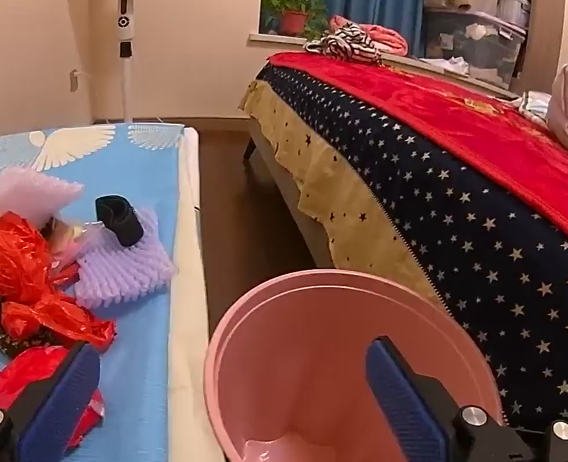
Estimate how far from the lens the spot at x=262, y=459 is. 16.3 inches.
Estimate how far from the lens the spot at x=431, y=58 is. 88.9 inches.
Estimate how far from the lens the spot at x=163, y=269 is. 9.9 inches.
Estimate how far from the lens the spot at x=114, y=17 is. 50.4 inches.
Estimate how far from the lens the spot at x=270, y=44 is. 61.6 inches.
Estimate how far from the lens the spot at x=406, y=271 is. 15.8 inches.
